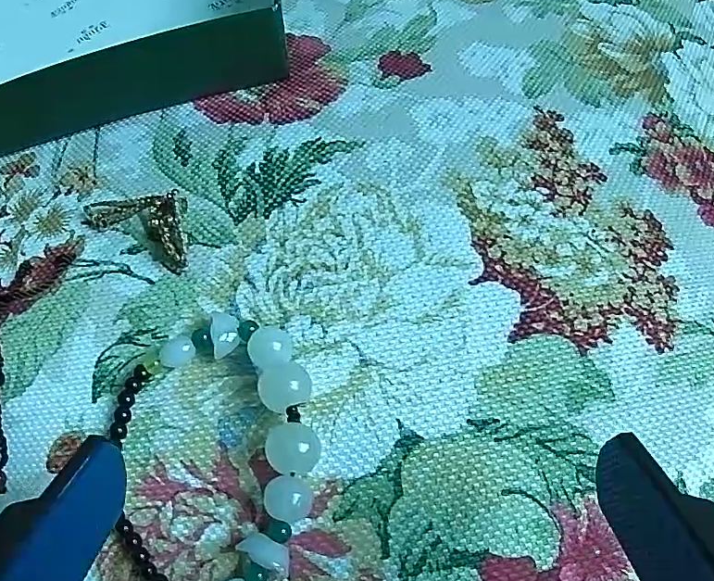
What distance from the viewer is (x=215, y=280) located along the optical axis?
0.561ft

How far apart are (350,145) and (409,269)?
2.18 inches

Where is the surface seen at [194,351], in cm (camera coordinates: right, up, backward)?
(-4.6, -1.7, -15.5)

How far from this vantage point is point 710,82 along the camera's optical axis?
0.698ft

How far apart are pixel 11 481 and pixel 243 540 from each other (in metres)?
0.074

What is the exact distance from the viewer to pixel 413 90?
0.210 meters

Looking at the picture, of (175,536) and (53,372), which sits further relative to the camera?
(53,372)

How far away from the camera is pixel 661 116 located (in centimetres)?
20.1

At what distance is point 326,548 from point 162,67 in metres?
0.174

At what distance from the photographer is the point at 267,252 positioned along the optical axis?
0.175 metres

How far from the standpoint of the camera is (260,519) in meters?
0.135

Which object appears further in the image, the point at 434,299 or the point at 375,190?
the point at 375,190

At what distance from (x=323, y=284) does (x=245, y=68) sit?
98mm

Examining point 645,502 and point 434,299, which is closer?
point 645,502

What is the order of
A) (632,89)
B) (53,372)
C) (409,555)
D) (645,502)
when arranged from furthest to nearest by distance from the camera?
(632,89), (53,372), (409,555), (645,502)

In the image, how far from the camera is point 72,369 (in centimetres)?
15.8

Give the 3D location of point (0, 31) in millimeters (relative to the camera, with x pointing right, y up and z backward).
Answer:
(-214, 154, -267)

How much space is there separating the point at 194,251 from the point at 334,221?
0.046 m

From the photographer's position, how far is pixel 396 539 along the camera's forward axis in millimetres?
131

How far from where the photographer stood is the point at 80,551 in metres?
0.087

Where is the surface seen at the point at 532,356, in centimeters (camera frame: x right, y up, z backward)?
(4.9, -1.8, -15.3)

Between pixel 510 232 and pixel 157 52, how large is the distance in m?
0.141

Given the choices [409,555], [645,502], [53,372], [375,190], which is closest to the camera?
[645,502]
